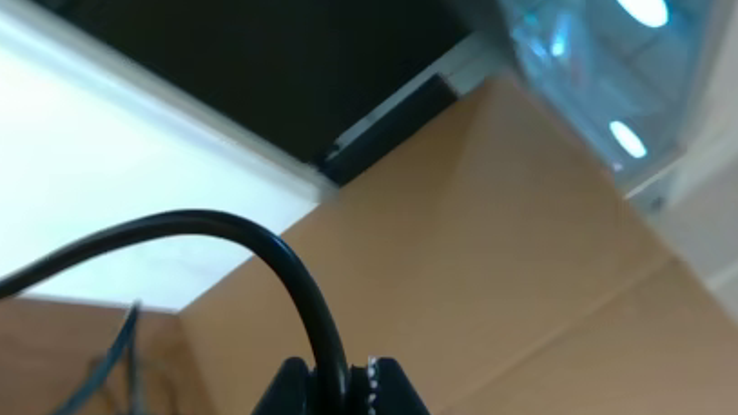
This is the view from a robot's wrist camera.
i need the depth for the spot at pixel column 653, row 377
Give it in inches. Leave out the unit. 33.0
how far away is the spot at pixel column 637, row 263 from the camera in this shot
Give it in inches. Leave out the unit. 34.4
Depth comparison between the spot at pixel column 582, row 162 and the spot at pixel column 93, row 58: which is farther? spot at pixel column 582, row 162
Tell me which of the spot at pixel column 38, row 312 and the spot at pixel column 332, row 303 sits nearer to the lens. spot at pixel column 38, row 312
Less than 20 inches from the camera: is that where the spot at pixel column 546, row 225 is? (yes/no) no
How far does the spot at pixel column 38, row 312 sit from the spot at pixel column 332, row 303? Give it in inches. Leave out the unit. 18.1
